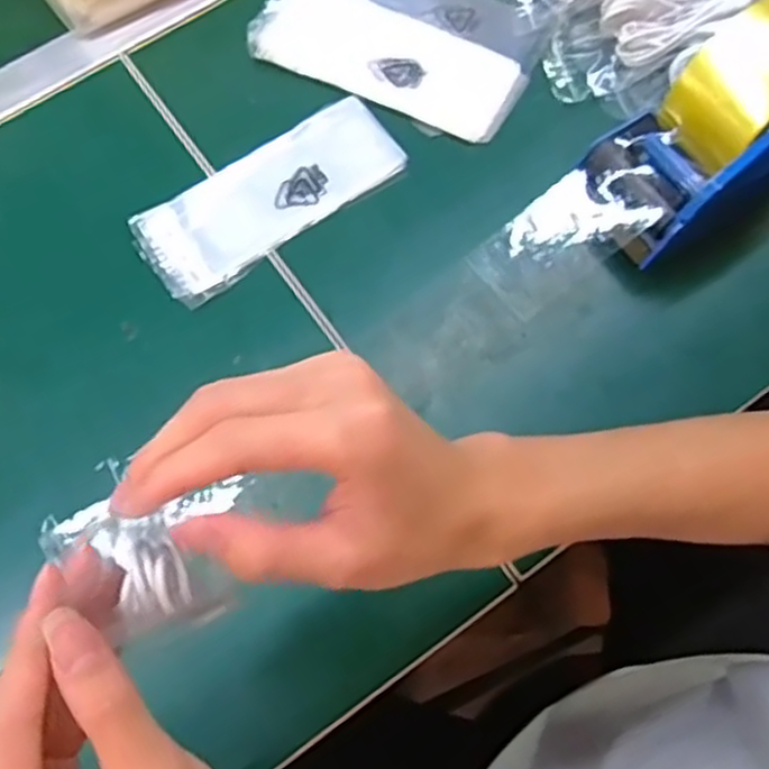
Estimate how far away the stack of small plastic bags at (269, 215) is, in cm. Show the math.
Endpoints: (152, 270), (382, 124)
Physical size ≈ 17.6 cm
Size in the image = √((382 - 152)² + (270 - 124)²) = 272 px
Focal length ≈ 820 px
Distance from the camera = focal length · physical size / size in the image = 820 · 17.6 / 272 = 53.1 cm
